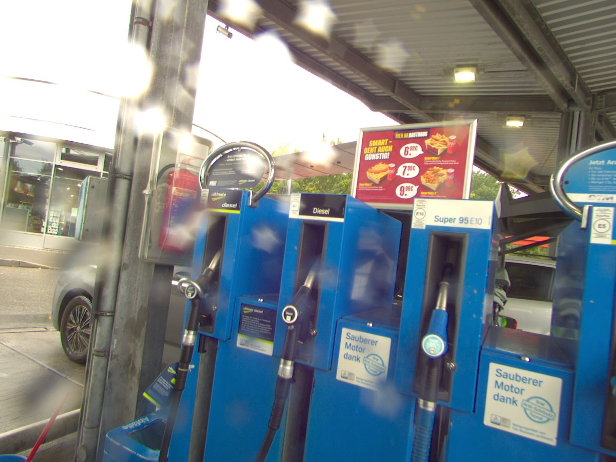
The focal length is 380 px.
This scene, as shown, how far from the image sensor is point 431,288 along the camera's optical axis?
2.23m

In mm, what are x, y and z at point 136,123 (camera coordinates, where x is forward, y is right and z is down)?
(2005, -914, -555)

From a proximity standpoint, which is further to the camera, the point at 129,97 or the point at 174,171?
the point at 129,97

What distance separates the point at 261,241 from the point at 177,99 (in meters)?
0.95

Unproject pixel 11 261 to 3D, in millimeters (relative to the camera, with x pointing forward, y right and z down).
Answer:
(9137, -7386, 737)

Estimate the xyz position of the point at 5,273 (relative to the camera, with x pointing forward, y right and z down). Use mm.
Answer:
(8325, -6879, 927)

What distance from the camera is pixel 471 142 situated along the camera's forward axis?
3.93ft

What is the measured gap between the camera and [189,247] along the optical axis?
1.88m

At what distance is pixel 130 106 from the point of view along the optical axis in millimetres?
1986

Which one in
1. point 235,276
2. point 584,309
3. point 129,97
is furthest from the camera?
point 235,276

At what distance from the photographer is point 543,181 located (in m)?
14.3

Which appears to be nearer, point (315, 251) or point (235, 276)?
point (315, 251)

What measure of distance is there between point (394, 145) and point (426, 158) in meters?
0.19

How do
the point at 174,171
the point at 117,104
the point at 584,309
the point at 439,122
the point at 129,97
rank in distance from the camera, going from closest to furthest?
the point at 439,122, the point at 584,309, the point at 174,171, the point at 129,97, the point at 117,104

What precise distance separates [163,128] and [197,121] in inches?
8.1

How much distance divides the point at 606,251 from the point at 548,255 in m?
0.15

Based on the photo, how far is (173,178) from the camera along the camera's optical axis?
1859 mm

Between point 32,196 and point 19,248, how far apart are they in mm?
6724

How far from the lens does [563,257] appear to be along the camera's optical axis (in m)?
1.33

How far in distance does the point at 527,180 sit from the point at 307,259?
1473 centimetres

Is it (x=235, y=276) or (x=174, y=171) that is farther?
(x=235, y=276)

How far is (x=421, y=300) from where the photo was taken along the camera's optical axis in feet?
7.74

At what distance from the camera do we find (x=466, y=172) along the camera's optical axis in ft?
3.84
